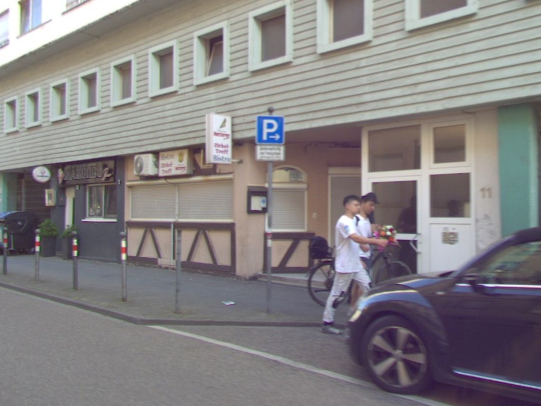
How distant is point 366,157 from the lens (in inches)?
355

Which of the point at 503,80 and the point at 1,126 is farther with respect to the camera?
the point at 1,126

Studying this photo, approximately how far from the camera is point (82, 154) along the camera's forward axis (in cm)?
1609

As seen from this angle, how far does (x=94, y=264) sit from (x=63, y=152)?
372 centimetres

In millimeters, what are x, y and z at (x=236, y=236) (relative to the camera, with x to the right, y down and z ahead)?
(-707, 708, 11385)

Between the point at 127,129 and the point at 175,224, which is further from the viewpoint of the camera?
the point at 127,129

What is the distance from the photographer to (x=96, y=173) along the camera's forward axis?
629 inches

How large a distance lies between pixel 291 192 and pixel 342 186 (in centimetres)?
113

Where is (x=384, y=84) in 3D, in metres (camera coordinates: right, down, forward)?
(1.86, -1.88, 8.20)

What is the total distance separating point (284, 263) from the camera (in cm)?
1125

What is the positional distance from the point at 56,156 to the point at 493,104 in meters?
14.2

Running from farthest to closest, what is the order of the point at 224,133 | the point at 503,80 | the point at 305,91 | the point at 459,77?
1. the point at 224,133
2. the point at 305,91
3. the point at 459,77
4. the point at 503,80

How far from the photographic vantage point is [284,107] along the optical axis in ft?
32.7

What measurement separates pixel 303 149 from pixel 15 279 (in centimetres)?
707

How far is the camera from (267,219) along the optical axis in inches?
451

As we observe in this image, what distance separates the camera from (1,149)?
2064cm

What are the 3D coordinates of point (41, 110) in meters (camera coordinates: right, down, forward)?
(-7.31, -2.95, 18.06)

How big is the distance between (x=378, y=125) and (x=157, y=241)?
23.4ft

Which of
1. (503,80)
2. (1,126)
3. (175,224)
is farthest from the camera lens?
(1,126)

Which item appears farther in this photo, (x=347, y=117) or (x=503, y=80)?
(x=347, y=117)

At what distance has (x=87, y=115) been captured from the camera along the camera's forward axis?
1588 centimetres

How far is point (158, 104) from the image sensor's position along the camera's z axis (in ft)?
43.4

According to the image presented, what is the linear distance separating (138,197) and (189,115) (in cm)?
335
